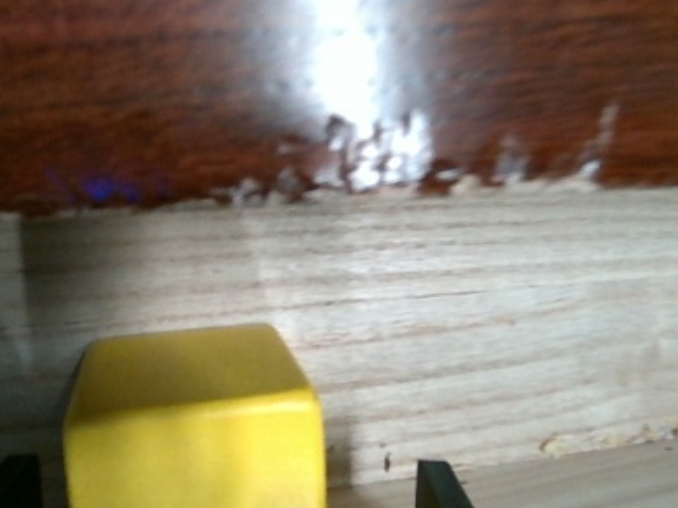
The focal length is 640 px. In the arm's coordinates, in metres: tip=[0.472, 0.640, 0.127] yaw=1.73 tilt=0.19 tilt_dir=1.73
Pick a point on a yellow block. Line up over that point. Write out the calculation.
Yellow block: at (193, 431)
Spot straight below the gripper: (234, 475)
Offset right in the image ≈ -0.013 m
Offset up in the image ≈ 0.028 m
Image right, in the arm's axes = (cos(yaw), sin(yaw)) = (cos(1.73), sin(1.73)) = (-0.159, 0.987)
Image up, in the arm's axes = (-sin(yaw), cos(yaw)) = (-0.987, -0.159)
Move = offset right × image right + offset up × image up = -0.013 × (-0.159, 0.987) + 0.028 × (-0.987, -0.159) = (-0.026, -0.017) m
Target = tip + move = (0.472, 0.640) + (-0.026, -0.017) = (0.446, 0.623) m
Distance to move = √((-0.026)² + (-0.017)²) = 0.031 m
Lined up before the move (within 0.02 m)? 0.031 ≥ 0.02, so no
